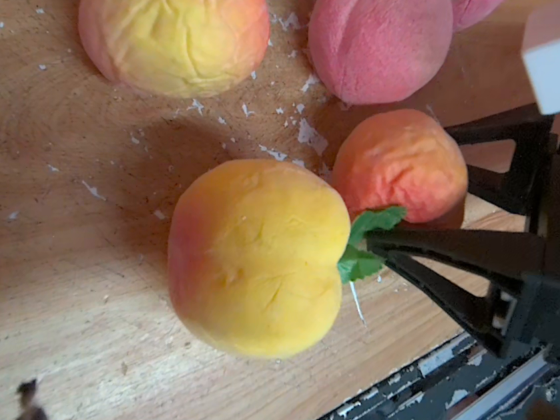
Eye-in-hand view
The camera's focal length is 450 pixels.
Operator: If a laser dot intended for the yellow-orange peach at pixel (401, 165) fell on the yellow peach at pixel (259, 235), would the dot be off to the left or right of where it should be?
(A) left (B) right
Robot: A
Operator: If the photo were a map with north at the top, would the yellow peach at pixel (259, 235) be north of the yellow-orange peach at pixel (401, 165)?
(A) yes (B) no
Robot: B
Operator: In the camera image, is it false that the yellow-orange peach at pixel (401, 165) isn't on the yellow peach at pixel (259, 235)'s left?
(A) no (B) yes
Robot: A
